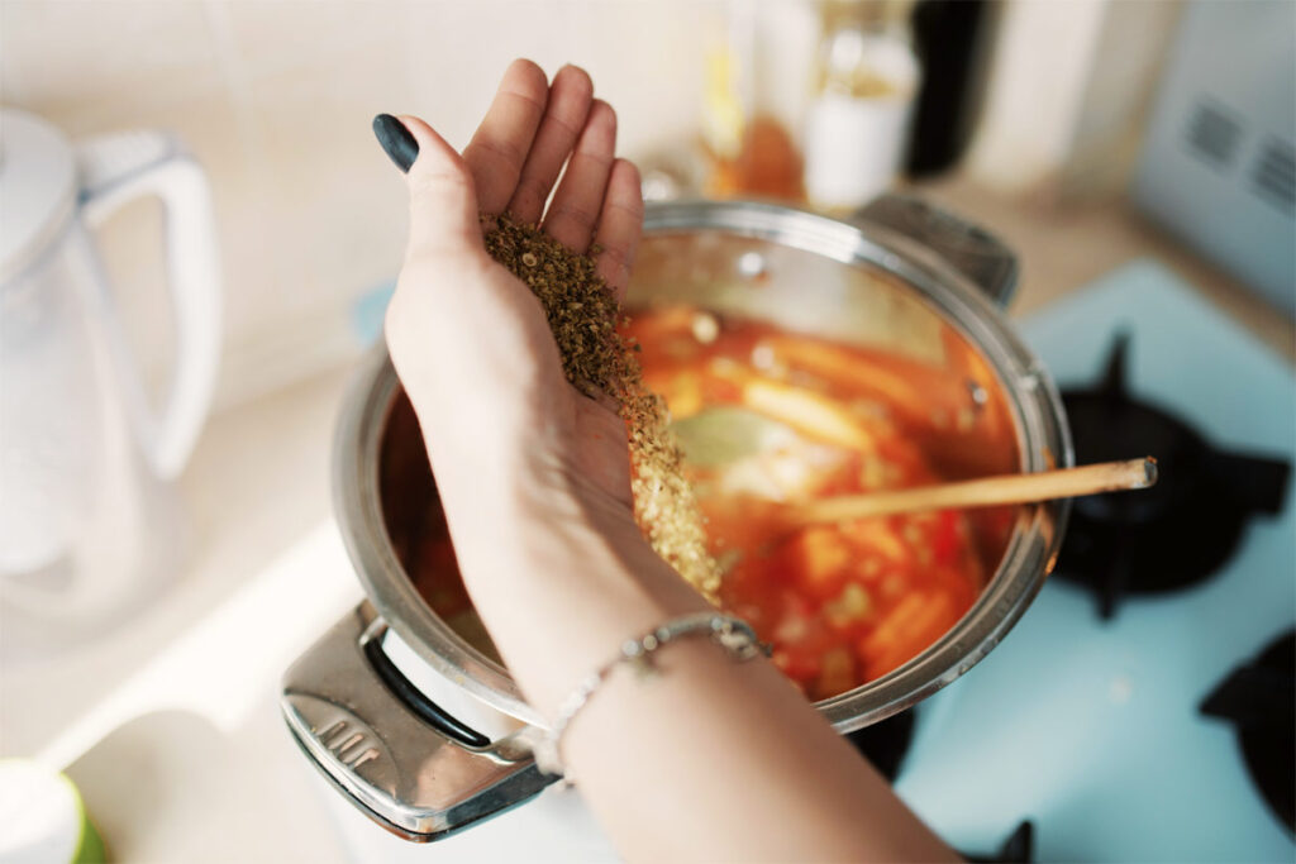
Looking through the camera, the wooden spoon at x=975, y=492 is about 45.7cm away.
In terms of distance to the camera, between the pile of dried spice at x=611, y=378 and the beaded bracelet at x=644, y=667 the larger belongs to the pile of dried spice.
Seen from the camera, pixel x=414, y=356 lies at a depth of 36.9cm.
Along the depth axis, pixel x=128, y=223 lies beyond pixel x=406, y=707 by 15.3cm.
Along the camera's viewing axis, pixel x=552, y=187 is 43.6cm out.
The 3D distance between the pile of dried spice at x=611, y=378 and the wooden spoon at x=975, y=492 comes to 14.6cm.
